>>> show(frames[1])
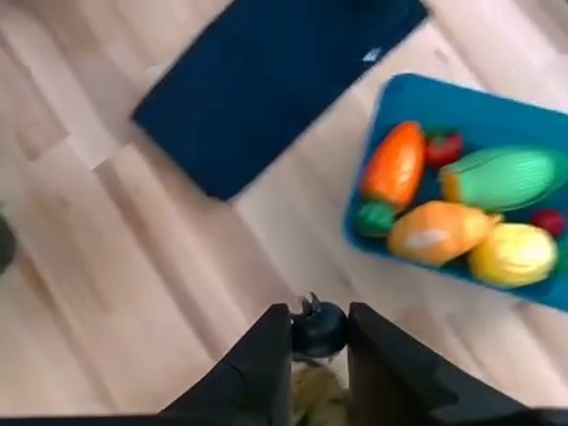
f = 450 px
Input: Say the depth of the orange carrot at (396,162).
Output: About 0.331 metres
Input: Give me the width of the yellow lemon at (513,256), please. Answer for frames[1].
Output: About 0.060 metres
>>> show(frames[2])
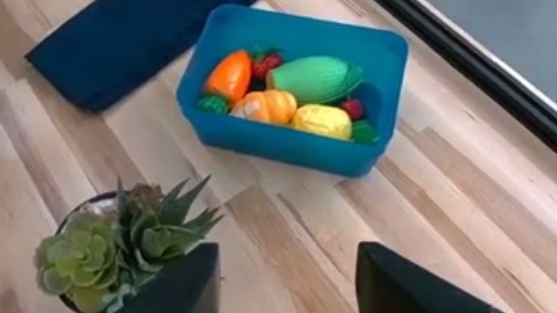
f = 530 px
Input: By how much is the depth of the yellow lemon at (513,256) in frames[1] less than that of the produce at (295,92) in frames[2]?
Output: 0.179 metres
